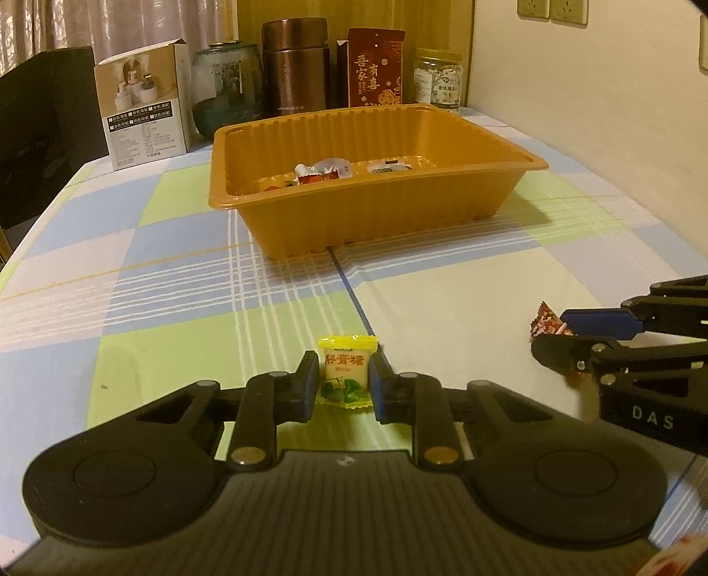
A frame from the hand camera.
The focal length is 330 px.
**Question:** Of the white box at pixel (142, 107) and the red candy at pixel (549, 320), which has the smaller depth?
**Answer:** red candy

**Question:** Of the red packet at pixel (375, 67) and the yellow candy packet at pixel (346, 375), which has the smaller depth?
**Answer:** yellow candy packet

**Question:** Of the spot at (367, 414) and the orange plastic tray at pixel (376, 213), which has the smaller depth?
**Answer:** spot at (367, 414)

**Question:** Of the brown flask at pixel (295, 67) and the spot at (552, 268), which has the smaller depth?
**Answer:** spot at (552, 268)

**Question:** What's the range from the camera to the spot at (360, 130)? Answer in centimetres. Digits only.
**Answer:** 36.3

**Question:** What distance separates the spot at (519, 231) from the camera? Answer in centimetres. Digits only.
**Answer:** 26.9

